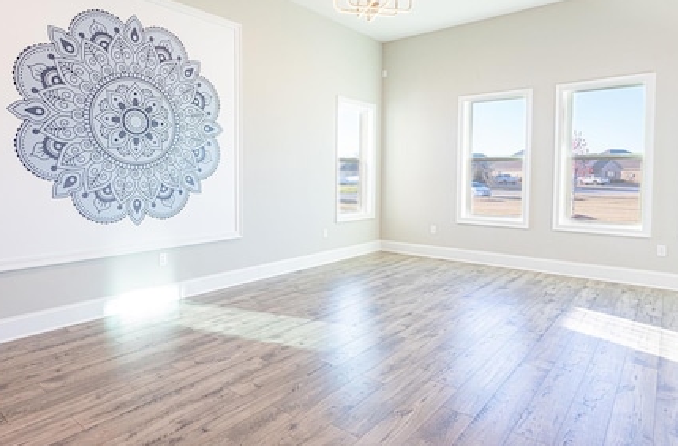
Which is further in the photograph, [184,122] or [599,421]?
[184,122]

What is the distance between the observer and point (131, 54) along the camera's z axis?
12.6 ft

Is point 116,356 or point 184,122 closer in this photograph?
point 116,356

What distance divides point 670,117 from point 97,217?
5778mm

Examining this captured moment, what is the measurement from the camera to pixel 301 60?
5633 mm

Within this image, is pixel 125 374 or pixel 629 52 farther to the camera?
pixel 629 52

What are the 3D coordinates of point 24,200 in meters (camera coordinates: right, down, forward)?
(-2.33, -0.17, 3.29)

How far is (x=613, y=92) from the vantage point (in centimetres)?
528

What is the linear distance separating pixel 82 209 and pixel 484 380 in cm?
328

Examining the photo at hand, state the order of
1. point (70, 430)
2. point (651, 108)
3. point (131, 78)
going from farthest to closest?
point (651, 108) > point (131, 78) > point (70, 430)

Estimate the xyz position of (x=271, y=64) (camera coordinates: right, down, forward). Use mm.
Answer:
(-797, -1856, 5222)

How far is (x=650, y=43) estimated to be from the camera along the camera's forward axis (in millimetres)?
4912

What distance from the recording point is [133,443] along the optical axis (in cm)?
203

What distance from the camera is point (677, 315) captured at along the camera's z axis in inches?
158

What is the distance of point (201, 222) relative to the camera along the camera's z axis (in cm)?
456

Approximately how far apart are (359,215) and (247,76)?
2.80m

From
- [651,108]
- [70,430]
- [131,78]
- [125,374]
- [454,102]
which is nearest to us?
[70,430]

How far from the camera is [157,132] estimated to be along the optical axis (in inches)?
161

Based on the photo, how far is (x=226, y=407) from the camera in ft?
7.77

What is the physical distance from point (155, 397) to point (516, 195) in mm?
5170

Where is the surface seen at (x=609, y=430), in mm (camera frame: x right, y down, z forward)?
(1302, 1002, 2188)

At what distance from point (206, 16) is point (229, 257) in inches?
97.3

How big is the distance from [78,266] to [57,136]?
1.05m
